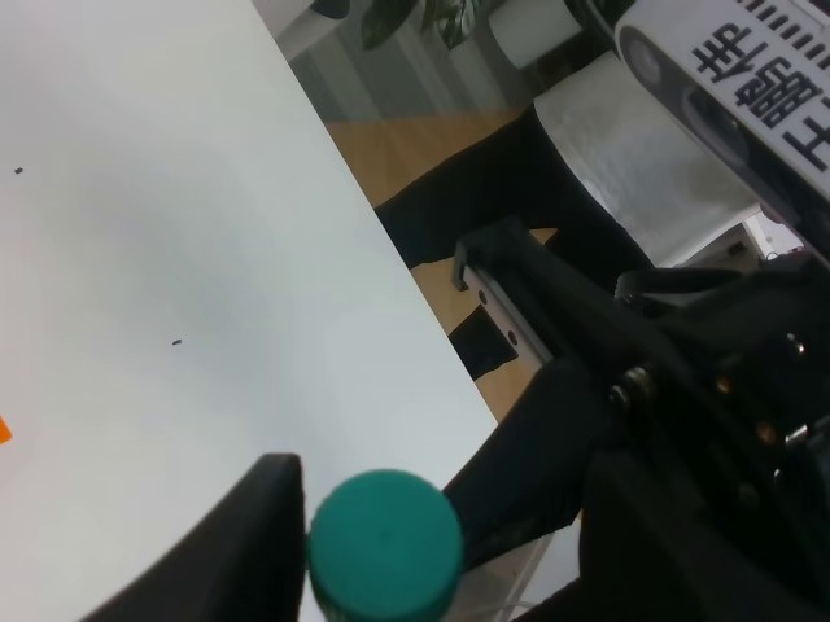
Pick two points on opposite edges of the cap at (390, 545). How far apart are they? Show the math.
Actual size ≈ 2.0 cm
Endpoints: (306, 545), (462, 545)
Size in the image = 462 - 306 = 156 px
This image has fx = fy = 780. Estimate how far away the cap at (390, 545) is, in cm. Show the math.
Distance from the camera = focal length * actual size / size in the image = 780 * 2.0 / 156 = 10.0 cm
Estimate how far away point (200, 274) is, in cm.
47.5
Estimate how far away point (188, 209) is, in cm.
49.1
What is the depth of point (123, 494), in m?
0.369
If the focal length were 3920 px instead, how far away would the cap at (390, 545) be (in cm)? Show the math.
Distance from the camera = focal length * actual size / size in the image = 3920 * 2.0 / 156 = 50.3 cm
